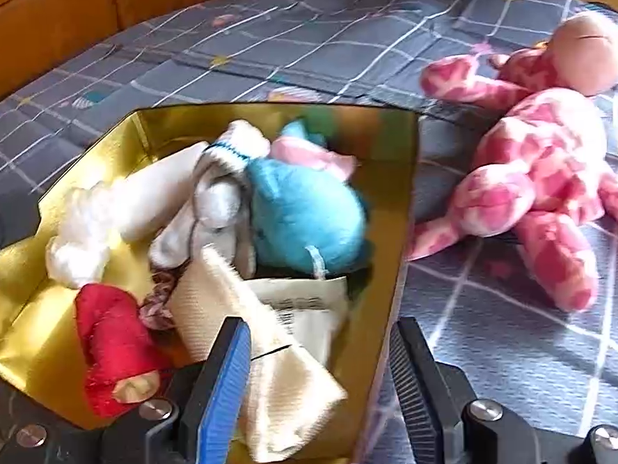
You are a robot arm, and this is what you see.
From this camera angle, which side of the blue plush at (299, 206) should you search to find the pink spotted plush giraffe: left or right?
right
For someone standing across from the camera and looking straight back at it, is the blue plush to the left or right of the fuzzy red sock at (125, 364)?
left
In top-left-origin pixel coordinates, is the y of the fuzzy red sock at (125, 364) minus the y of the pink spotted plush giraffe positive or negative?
positive
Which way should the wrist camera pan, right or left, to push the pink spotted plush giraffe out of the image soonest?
left
